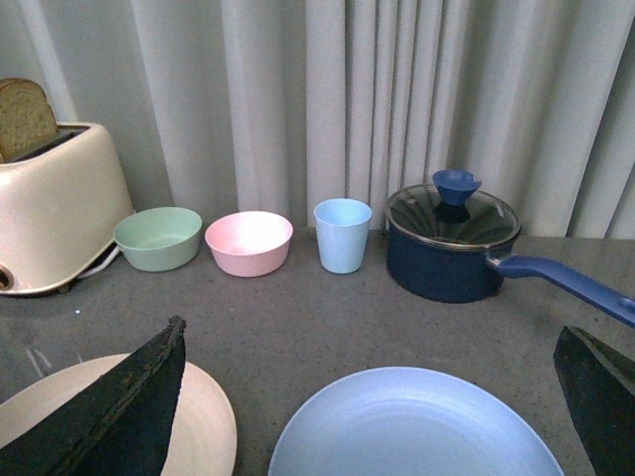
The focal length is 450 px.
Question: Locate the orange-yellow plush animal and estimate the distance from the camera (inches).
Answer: No orange-yellow plush animal in this image.

Question: How far off is the long handle seen at column 582, row 292 from pixel column 318, row 83? Measure in inches. Leave out the unit.
Answer: 15.5

Question: What's the camera's distance to pixel column 178, row 449? Measure in inches. Leave out the unit.
Answer: 14.3

Question: How long would a straight line from the light blue plate seen at column 419, row 441 to pixel column 451, row 33 be? Measure in inches. Leave out the unit.
Answer: 18.2

Question: Could you tell me how far apart pixel column 91, row 316 and pixel column 198, row 343 really are? Measure in inches. Leave out the unit.
Answer: 5.6

Question: From where this photo was taken, how far away is the cream plate seen at column 212, row 424? Measure in inches. Leave out the unit.
Answer: 14.7

